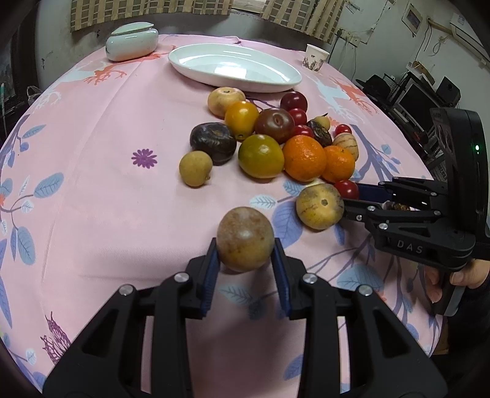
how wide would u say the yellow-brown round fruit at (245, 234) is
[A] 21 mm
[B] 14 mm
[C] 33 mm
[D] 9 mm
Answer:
[C]
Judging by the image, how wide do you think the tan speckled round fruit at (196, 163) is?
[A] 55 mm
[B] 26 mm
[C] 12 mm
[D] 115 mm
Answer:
[B]
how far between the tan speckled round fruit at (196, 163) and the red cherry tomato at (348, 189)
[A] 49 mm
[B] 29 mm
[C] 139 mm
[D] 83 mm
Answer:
[C]
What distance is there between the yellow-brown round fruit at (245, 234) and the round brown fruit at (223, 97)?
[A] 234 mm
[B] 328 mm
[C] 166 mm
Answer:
[C]
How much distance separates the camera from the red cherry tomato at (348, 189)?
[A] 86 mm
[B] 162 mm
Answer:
[B]
